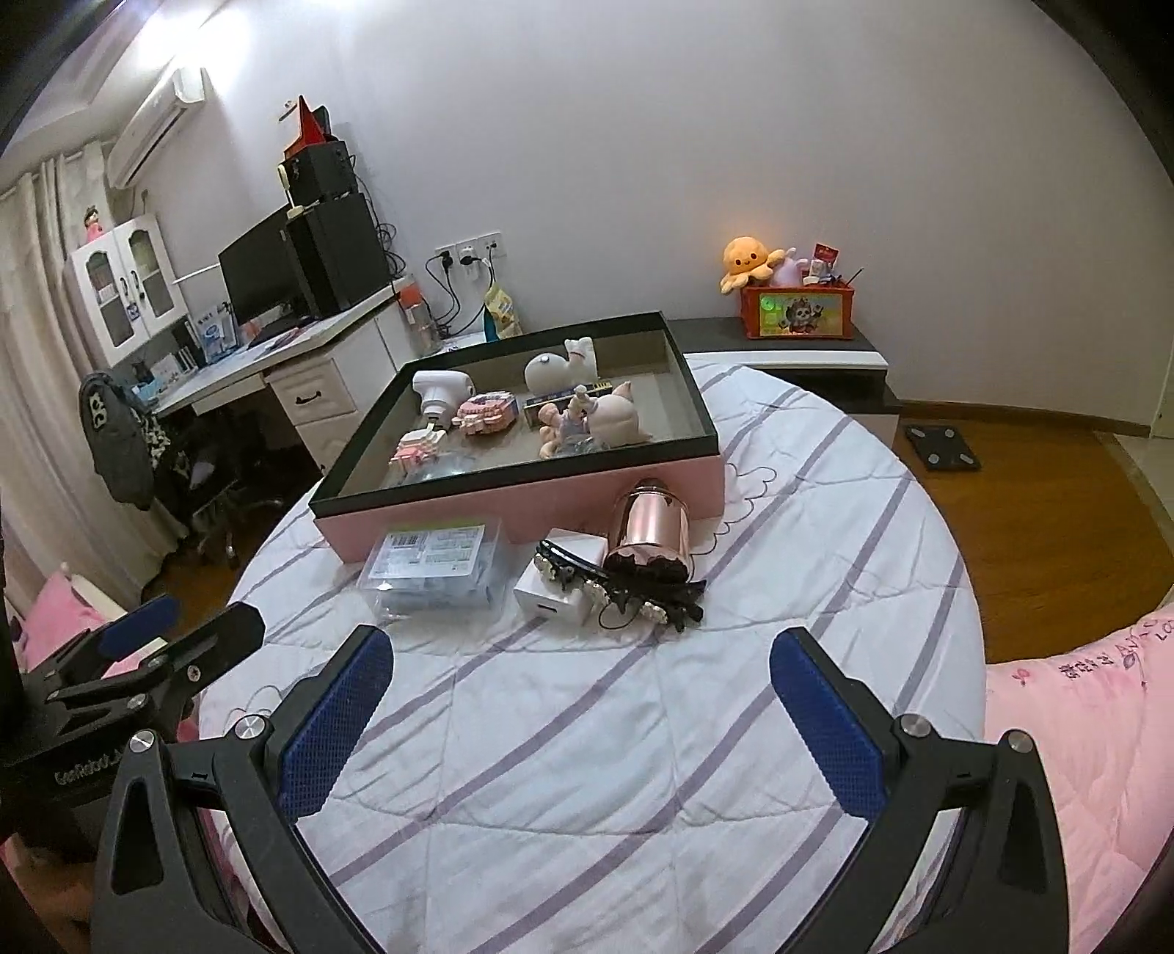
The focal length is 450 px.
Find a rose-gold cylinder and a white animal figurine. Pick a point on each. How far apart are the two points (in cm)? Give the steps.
Rose-gold cylinder: at (650, 525), depth ≈ 23.2 cm
White animal figurine: at (613, 419), depth ≈ 32.3 cm
Gap in the image plane ≈ 7.3 cm
Depth gap = 32.3 - 23.2 = 9.1 cm
Total distance = sqrt(gap in the image plane^2 + depth gap^2) = sqrt(7.3^2 + 9.1^2) = 11.7 cm
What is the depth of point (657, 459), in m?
0.252
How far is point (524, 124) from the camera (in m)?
1.009
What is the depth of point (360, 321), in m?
1.203
